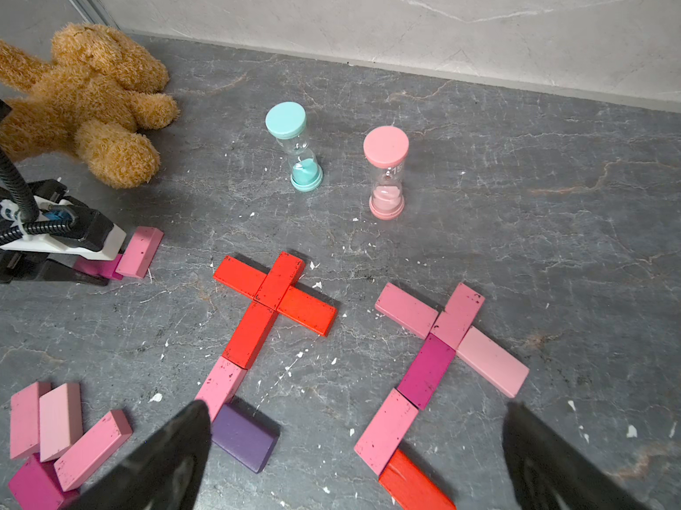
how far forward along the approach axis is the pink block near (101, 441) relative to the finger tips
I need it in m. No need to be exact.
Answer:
Roughly 0.11 metres ahead of the tips.
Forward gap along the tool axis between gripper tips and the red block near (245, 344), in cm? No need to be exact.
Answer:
17 centimetres along the approach axis.
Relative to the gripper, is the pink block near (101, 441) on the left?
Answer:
Yes
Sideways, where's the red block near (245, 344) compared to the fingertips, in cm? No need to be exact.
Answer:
Close to 12 centimetres left.
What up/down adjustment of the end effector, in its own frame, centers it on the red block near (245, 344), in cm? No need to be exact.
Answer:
Shift 13 centimetres down.
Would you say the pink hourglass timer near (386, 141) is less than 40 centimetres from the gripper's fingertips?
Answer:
Yes
